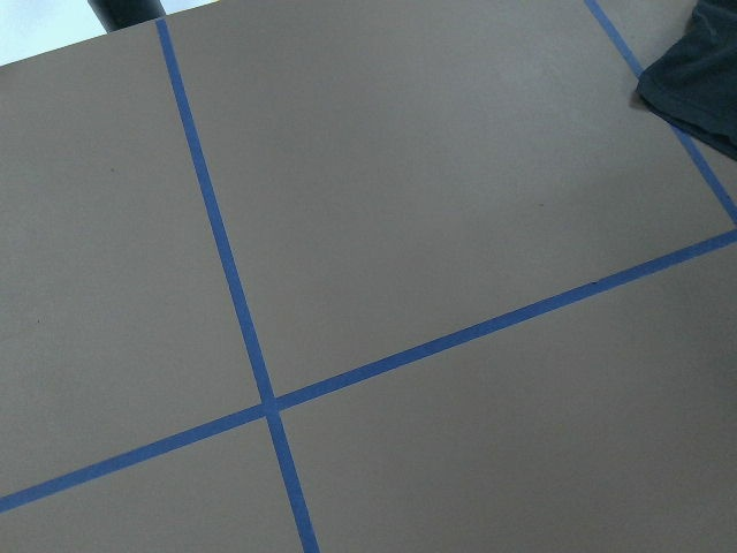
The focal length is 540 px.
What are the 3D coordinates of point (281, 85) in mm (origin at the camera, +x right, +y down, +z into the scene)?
(-81, -180, 498)

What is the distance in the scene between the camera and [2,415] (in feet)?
1.320

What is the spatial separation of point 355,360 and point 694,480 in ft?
0.826

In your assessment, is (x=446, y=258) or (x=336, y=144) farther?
(x=336, y=144)

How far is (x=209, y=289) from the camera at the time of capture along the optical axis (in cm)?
43.2

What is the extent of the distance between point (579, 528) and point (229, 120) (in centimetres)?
43.1

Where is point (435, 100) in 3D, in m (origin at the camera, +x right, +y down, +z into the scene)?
(0.061, -0.162, 0.486)

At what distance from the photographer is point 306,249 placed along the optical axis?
0.440 meters

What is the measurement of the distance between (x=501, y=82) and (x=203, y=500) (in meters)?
0.427

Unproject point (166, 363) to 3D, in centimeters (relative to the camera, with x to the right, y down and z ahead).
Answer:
(-15.6, 6.4, 41.2)

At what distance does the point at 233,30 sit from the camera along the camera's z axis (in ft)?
1.715

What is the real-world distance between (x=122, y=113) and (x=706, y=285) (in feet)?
1.709

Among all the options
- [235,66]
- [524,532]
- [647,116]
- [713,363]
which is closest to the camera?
[524,532]

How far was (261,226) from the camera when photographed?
449mm

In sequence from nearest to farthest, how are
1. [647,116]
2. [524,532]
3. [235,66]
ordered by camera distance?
[524,532]
[647,116]
[235,66]

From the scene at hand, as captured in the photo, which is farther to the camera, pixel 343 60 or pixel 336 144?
pixel 343 60

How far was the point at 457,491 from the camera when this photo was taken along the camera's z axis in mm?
373

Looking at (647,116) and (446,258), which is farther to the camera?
(647,116)

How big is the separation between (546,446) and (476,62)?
0.343 meters

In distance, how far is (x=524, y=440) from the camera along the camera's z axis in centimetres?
38.3

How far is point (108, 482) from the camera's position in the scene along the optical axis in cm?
38.3

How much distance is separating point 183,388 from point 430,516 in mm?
202

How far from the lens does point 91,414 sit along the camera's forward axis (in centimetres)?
40.1
